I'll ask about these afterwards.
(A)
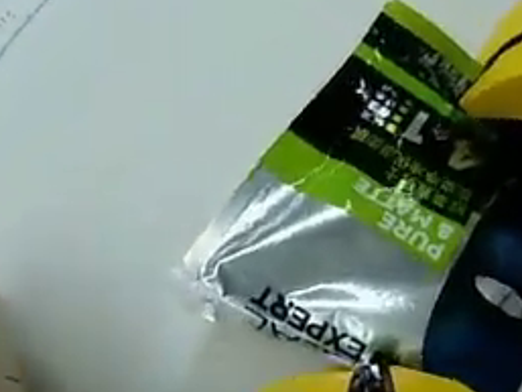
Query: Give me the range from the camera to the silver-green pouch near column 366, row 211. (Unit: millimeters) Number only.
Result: 145
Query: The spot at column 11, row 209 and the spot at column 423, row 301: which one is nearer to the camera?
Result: spot at column 423, row 301
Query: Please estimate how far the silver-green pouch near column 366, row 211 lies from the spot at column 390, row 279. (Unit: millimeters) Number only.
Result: 28
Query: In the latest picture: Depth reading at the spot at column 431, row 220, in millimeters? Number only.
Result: 142
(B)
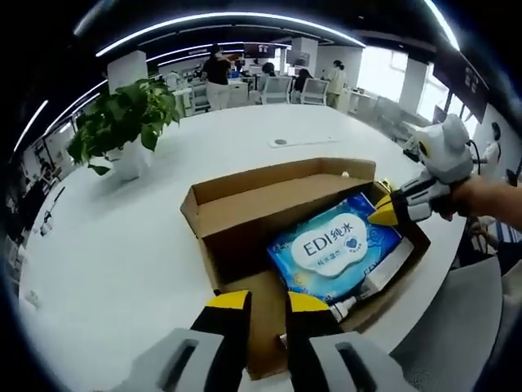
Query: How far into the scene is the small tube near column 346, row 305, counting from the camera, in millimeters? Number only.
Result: 181
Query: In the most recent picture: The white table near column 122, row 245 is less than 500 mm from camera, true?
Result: yes
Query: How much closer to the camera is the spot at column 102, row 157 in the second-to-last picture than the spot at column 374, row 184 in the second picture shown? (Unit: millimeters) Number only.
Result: 55
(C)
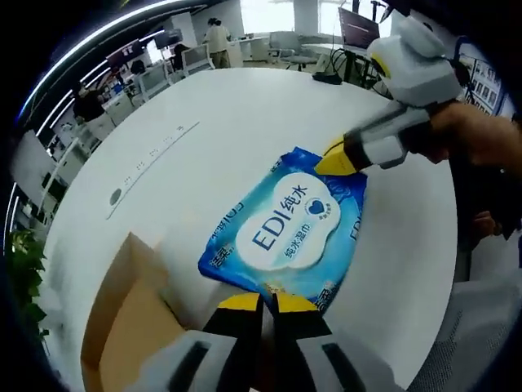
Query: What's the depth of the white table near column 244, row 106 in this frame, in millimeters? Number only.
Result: 342
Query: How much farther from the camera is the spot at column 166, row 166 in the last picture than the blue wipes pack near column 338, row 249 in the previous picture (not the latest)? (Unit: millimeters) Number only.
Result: 69
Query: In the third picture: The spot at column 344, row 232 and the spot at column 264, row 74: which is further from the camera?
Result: spot at column 264, row 74
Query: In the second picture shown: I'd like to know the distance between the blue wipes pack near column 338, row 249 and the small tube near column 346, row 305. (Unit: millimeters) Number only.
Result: 76
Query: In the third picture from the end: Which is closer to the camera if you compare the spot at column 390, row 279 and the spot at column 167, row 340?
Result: spot at column 390, row 279
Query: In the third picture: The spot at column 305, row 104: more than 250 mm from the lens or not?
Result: yes
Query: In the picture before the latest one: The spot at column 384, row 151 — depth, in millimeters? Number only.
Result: 580
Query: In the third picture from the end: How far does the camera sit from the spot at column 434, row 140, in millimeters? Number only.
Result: 152
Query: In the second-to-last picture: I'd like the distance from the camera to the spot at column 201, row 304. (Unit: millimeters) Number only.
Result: 204
